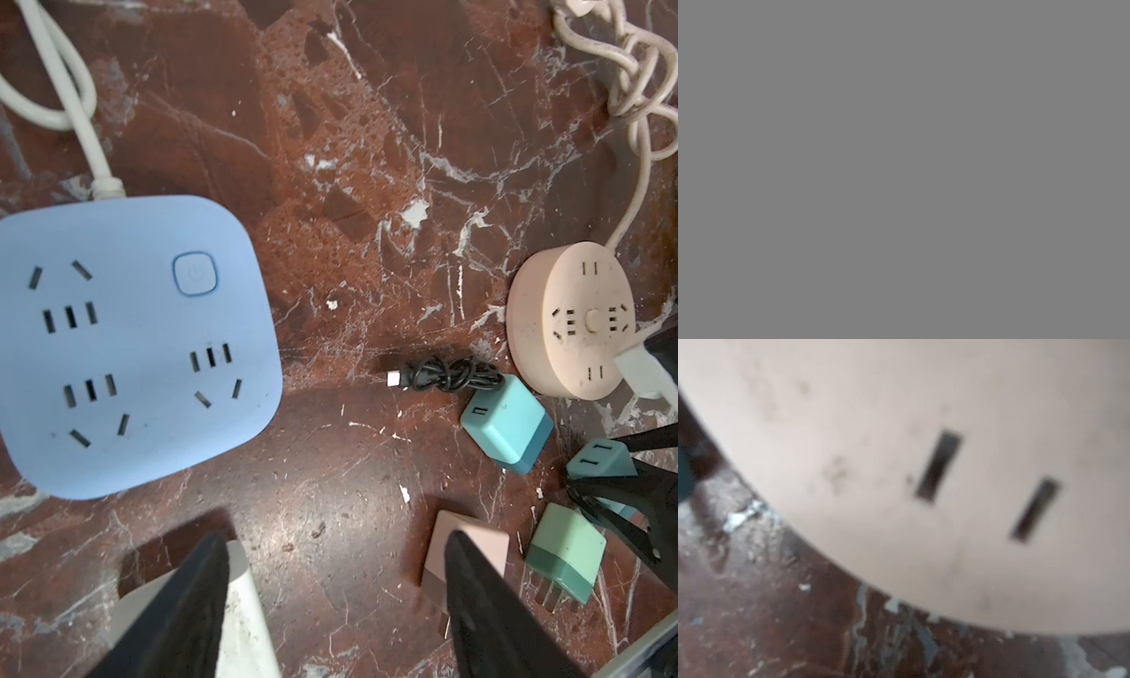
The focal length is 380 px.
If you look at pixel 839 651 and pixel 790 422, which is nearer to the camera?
pixel 790 422

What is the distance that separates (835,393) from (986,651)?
0.072 metres

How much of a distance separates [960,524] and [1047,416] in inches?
0.57

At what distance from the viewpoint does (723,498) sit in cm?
7.4

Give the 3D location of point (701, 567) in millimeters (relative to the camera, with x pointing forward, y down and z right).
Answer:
(79, 12, -44)

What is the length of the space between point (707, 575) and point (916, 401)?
6.4cm

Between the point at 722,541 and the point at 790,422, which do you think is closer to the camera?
the point at 790,422

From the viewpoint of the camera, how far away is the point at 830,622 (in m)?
0.085

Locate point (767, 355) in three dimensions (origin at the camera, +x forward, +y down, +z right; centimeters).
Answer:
(3.8, -1.4, -1.4)

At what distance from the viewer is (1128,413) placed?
4.2cm

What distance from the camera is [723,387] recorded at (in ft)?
0.129

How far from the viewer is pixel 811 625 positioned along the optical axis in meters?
0.086

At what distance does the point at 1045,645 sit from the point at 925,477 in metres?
0.065

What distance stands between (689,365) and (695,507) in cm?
4.3

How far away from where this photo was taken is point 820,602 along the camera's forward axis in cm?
8.3

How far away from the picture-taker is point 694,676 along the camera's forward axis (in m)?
0.090

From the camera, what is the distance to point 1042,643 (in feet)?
0.295

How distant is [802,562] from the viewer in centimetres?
8.0

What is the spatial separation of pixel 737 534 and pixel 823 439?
4.5 centimetres

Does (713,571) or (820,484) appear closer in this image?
(820,484)

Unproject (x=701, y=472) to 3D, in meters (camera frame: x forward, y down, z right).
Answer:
(0.072, -0.006, -0.039)
